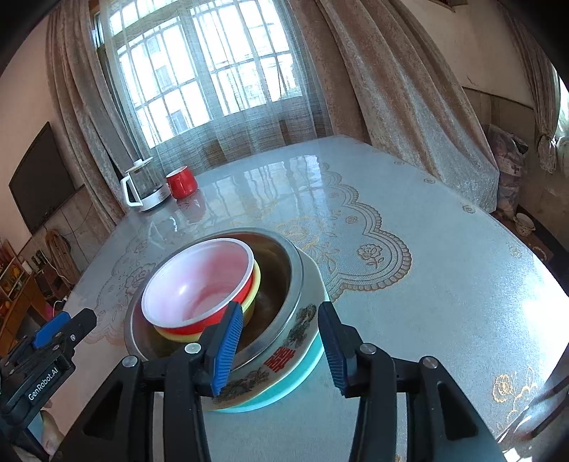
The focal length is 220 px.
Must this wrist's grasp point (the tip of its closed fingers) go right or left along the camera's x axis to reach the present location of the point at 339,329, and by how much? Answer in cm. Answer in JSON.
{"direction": "right", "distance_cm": 2.5}

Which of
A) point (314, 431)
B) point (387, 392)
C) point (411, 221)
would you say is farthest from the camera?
point (411, 221)

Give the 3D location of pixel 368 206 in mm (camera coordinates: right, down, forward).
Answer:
(151, -71, 347)

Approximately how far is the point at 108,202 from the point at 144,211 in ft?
2.21

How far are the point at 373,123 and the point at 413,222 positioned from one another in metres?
0.74

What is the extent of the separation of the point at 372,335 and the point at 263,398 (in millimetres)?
114

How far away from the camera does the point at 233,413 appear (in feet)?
0.50

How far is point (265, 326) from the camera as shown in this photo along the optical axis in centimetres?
19.8

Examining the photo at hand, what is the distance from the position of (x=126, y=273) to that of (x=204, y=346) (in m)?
0.44

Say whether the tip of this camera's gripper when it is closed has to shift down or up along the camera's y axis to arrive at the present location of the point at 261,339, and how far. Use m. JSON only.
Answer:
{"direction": "down", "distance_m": 0.026}

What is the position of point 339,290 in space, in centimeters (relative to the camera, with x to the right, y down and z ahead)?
(6.6, 4.7, 23.6)

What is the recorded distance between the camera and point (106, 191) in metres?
0.98

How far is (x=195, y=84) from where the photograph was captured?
0.97 meters

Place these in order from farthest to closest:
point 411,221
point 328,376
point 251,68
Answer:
point 251,68 > point 411,221 > point 328,376

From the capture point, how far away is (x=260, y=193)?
1.636 feet

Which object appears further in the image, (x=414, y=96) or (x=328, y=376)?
(x=414, y=96)

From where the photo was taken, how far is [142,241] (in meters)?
0.49

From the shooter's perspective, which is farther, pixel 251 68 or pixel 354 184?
pixel 251 68

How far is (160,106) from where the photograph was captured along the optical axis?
1.03 meters

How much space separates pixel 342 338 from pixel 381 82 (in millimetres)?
1008

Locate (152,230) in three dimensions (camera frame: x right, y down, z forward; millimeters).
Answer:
(-348, -47, 522)

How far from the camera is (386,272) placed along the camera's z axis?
23.5 cm

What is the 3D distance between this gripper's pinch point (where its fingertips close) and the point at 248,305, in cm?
4.5

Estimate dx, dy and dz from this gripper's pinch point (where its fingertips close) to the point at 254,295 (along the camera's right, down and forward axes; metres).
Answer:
(-0.021, 0.001, 0.042)

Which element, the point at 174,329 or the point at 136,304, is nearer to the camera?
the point at 174,329

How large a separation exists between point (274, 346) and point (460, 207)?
37.7cm

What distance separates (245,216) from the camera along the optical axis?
16.72 inches
